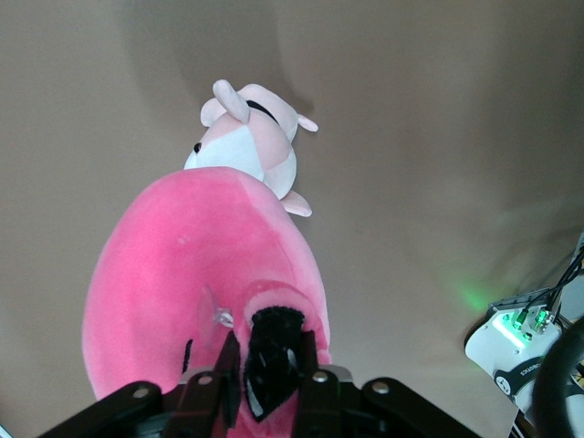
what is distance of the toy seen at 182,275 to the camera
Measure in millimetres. Approximately 164 millimeters.
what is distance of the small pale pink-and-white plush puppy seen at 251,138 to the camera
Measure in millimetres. Approximately 338 millimeters.
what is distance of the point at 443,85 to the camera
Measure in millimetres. Approximately 514 millimeters.
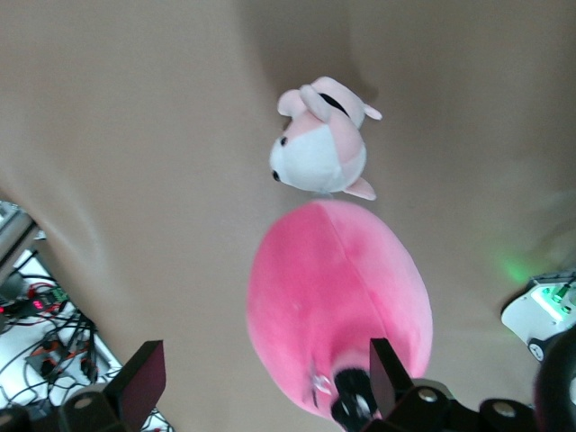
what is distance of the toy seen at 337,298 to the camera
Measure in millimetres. Approximately 205 millimeters.
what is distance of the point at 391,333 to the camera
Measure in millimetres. Approximately 194 millimeters.
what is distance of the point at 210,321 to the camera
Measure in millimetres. Approximately 761 millimeters.
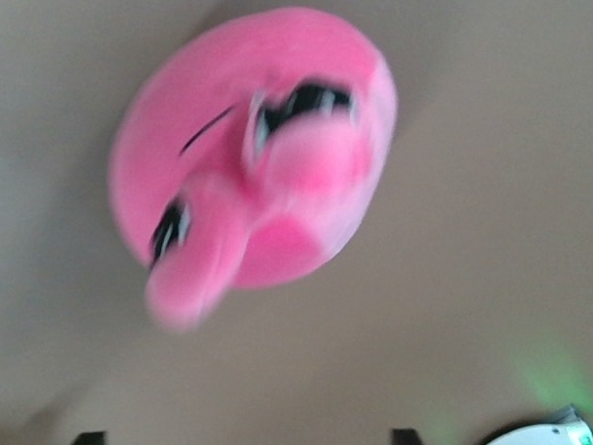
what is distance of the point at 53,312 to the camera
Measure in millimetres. Approximately 438 millimeters.
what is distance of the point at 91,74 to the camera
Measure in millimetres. Approximately 345 millimeters.
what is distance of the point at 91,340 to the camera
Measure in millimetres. Approximately 462 millimeters.
